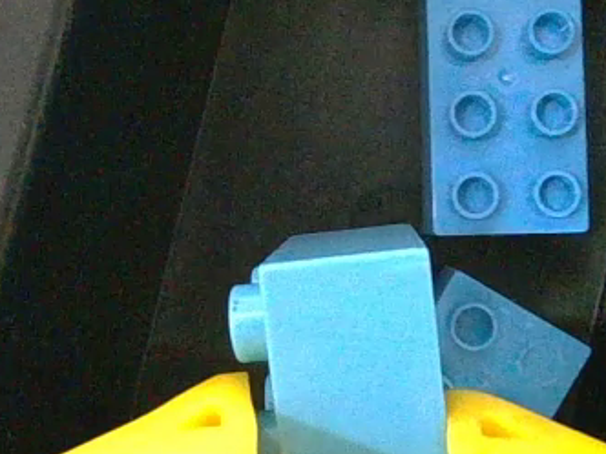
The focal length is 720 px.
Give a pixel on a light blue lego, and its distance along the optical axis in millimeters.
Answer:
(349, 394), 79 millimeters

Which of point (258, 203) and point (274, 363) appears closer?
point (274, 363)

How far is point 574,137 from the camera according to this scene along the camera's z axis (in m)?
0.140

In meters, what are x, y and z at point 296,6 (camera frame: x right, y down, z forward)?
(-0.001, -0.051, 0.164)

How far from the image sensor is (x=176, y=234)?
16.5 centimetres

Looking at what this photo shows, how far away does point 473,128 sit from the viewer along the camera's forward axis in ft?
0.466

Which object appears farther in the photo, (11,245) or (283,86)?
(283,86)

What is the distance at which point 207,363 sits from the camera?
165 mm

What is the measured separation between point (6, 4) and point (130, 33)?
0.073 feet

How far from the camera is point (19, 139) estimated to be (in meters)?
0.090

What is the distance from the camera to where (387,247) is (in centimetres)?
8.2

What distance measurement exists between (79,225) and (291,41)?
7.6 centimetres

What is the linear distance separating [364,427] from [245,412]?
1.4 centimetres

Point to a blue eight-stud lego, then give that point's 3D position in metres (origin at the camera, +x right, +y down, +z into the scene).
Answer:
(508, 75), at (0.042, -0.031, 0.141)

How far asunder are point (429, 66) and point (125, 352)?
0.086 metres

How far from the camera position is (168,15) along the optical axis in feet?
0.406

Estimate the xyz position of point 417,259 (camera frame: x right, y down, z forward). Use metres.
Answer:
(0.013, 0.004, 0.078)

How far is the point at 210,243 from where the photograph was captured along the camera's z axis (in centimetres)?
16.5

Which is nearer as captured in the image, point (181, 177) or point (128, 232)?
point (128, 232)
